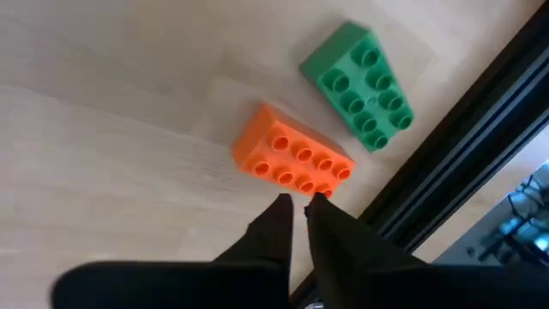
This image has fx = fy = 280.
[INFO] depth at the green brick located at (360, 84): 0.129 meters.
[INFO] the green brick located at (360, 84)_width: 0.031 meters.
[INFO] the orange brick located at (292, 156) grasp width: 0.032 meters.
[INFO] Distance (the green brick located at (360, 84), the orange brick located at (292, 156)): 0.048 meters.
